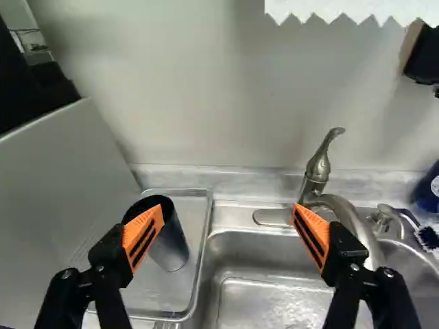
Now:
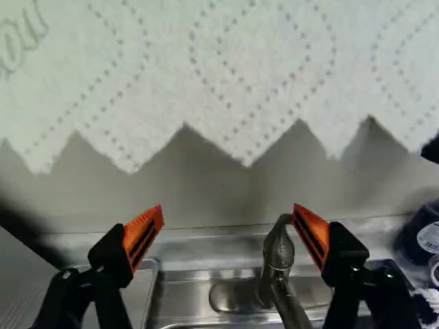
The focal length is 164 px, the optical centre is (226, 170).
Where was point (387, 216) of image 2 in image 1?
[405, 171]
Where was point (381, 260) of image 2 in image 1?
[396, 208]
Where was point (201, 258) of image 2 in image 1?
[245, 192]
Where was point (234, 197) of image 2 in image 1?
[281, 139]
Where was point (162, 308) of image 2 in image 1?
[217, 219]
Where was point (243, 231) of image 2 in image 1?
[283, 171]
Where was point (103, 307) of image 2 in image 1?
on the gripper
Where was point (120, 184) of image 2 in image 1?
[199, 120]
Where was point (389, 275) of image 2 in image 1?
on the gripper
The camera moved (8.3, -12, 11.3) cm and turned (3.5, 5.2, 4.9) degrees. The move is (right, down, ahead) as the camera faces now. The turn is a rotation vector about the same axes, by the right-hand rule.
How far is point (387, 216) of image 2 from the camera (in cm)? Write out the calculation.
Same point in image 1: (405, 171)
Lens distortion: too large to triangulate
Depth by eye ~ 37.7 cm
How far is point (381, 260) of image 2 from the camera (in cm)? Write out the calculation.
Same point in image 1: (396, 208)
Lens distortion: too large to triangulate
Depth by eye ~ 39.0 cm
